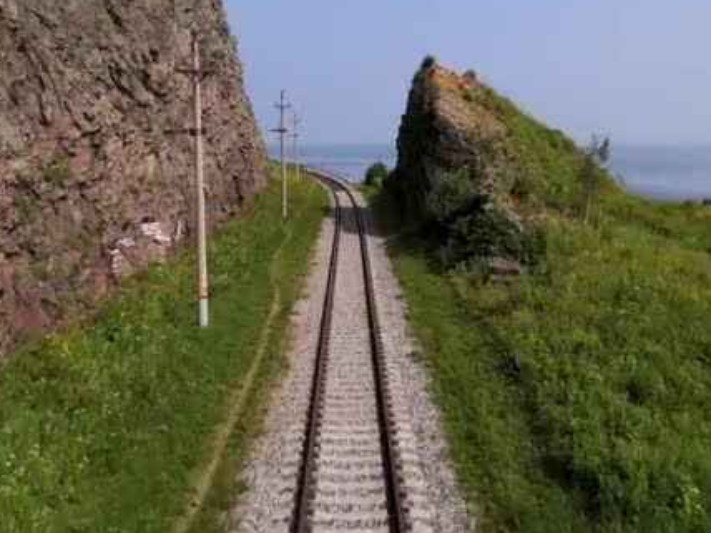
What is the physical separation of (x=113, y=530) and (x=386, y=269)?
20330 millimetres

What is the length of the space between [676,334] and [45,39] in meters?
17.9

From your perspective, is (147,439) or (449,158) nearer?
(147,439)

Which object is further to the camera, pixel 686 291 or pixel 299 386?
pixel 686 291

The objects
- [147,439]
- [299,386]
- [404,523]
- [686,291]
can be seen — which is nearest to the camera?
[404,523]

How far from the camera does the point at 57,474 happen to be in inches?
466

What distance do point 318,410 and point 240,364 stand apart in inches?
147

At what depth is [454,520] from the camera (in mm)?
10830

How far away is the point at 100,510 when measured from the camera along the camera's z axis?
11070 mm

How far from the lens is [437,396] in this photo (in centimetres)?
1563

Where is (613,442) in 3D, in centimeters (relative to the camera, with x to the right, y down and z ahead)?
(442, 301, 1291)

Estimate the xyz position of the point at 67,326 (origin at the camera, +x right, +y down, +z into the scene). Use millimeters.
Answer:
(-6850, 1423, 18505)

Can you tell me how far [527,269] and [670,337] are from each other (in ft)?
25.0

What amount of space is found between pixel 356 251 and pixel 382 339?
15.3 metres

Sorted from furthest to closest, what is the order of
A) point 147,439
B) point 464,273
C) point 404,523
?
point 464,273, point 147,439, point 404,523

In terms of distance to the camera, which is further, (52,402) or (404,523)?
(52,402)

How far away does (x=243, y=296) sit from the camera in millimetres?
23995

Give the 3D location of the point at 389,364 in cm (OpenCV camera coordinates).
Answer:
(79, 225, 1756)

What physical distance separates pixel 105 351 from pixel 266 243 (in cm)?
1830

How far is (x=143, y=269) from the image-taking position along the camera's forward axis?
2452cm

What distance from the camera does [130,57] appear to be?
85.4 feet

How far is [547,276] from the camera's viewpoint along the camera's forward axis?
79.4 feet

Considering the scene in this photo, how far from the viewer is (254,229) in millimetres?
37326
